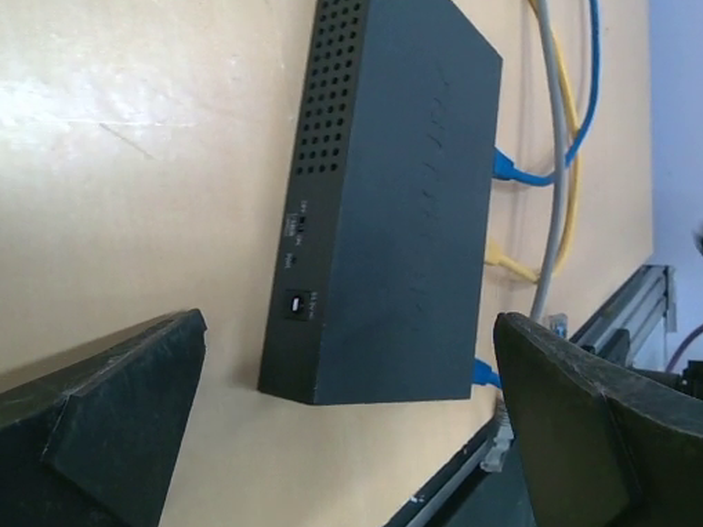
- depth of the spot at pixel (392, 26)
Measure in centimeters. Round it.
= 18
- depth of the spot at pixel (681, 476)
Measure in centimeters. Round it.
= 6
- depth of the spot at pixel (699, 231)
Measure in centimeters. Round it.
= 65
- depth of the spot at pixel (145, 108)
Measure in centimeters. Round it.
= 14
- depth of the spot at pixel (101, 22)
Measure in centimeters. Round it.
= 13
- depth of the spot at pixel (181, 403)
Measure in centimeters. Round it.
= 14
